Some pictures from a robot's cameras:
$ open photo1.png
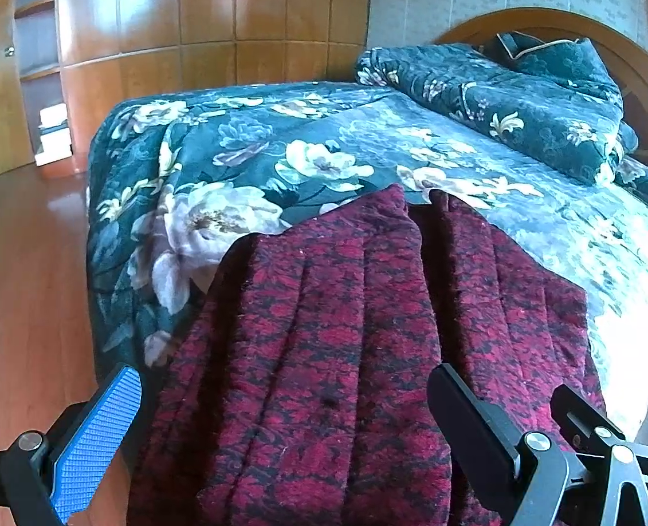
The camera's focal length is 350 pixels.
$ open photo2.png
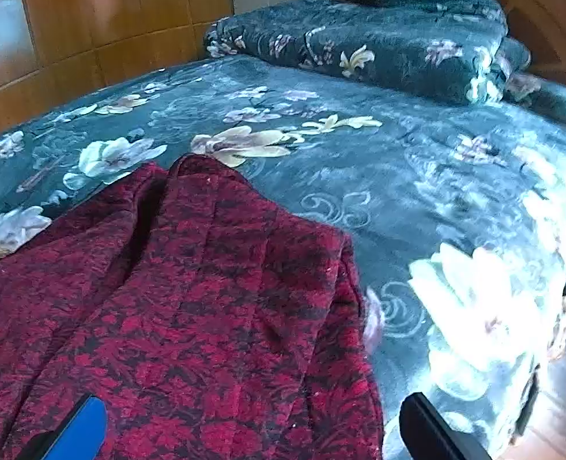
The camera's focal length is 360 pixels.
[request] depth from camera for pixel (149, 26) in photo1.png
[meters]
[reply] 1.5m
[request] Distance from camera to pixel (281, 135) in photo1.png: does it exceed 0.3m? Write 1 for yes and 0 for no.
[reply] 1
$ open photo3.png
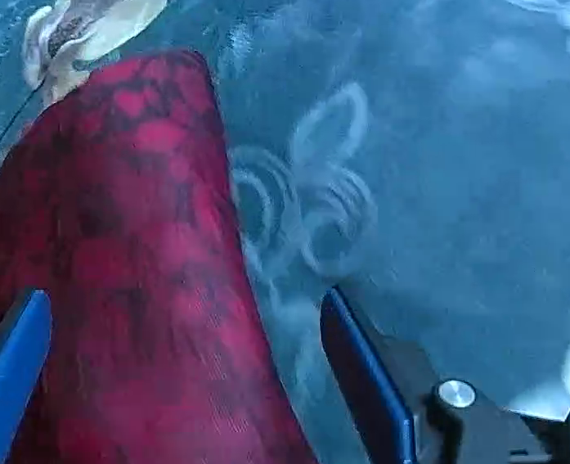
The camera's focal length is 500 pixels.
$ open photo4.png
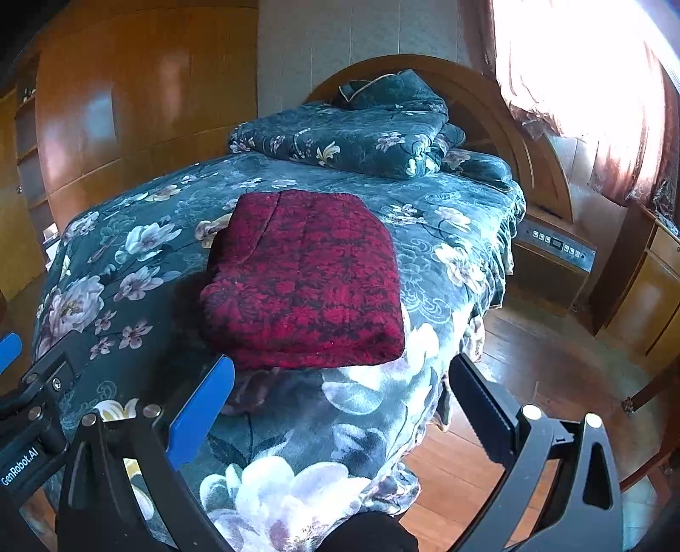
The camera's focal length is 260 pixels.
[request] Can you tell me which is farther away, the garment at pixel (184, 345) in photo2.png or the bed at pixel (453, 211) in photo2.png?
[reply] the bed
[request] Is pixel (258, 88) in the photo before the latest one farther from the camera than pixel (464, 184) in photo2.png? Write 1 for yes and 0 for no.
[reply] 0
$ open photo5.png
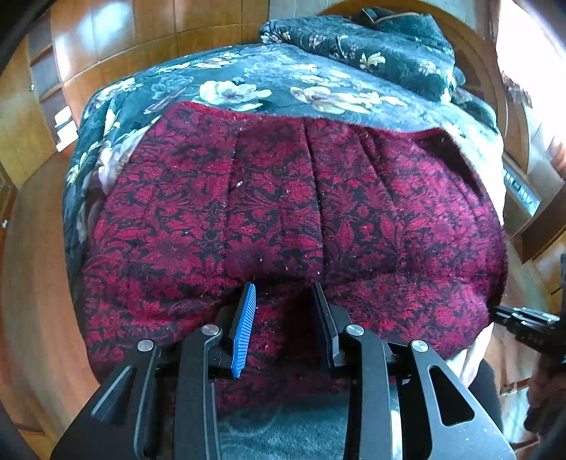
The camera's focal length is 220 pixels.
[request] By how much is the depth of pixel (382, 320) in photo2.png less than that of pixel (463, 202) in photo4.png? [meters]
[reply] 0.4m
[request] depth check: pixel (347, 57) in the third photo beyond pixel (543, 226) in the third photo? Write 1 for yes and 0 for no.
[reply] 1
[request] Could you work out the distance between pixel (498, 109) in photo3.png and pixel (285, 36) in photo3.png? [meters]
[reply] 0.1m
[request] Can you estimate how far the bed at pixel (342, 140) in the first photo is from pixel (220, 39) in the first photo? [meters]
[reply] 1.6m
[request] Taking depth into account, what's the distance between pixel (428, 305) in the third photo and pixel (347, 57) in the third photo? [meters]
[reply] 0.1m
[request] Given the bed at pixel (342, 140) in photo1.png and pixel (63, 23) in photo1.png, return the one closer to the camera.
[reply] the bed at pixel (342, 140) in photo1.png
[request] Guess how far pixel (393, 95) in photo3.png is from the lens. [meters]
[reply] 0.2m
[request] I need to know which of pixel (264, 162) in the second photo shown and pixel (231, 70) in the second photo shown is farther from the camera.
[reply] pixel (231, 70) in the second photo shown
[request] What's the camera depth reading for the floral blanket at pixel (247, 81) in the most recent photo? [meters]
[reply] 0.5m
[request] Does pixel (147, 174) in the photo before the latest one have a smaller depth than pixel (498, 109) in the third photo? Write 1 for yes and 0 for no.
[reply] 0
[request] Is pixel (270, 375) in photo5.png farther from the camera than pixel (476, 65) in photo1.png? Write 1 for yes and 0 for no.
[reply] 0
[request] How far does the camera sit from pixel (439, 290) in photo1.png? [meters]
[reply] 0.3m
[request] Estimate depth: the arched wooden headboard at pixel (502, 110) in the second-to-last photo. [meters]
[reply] 0.9m
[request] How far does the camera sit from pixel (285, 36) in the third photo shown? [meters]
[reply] 0.2m
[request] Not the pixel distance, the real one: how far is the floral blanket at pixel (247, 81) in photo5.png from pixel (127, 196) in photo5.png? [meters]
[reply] 0.5m
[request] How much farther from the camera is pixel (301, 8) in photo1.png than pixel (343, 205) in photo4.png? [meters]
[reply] 1.6m
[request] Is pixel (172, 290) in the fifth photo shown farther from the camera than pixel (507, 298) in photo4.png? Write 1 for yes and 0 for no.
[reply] 0
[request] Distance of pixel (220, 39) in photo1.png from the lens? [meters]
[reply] 1.8m
